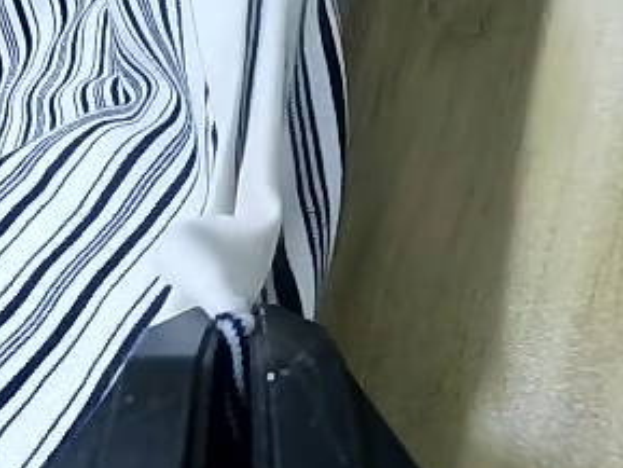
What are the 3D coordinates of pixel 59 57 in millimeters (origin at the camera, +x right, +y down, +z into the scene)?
(-94, -65, 241)

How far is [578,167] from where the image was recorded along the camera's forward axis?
135 mm

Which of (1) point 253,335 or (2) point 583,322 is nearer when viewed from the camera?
(1) point 253,335

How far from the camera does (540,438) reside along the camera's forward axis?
0.115 m

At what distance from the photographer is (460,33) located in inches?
6.44

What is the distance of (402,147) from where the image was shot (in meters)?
0.156

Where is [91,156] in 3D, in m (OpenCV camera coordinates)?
(-0.063, -0.022, 0.183)

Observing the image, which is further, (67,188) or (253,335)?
(67,188)

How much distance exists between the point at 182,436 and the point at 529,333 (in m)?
0.082

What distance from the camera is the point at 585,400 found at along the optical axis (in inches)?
4.51

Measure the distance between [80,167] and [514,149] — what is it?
0.377 feet

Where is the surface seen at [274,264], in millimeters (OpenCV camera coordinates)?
(-6, 5, 104)

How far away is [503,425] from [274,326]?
6.1 centimetres

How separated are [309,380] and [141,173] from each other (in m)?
0.114

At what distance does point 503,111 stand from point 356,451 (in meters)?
0.105

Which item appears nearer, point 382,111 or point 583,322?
point 583,322

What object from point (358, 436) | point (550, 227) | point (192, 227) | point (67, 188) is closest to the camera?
point (358, 436)

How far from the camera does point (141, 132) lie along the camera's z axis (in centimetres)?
17.8

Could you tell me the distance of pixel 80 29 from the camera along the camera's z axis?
0.234 metres

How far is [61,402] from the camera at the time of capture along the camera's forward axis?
142 millimetres

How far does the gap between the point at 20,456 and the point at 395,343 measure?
3.50 inches

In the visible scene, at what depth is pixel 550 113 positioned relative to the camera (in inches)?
5.63

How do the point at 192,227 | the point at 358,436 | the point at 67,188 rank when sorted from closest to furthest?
1. the point at 358,436
2. the point at 192,227
3. the point at 67,188
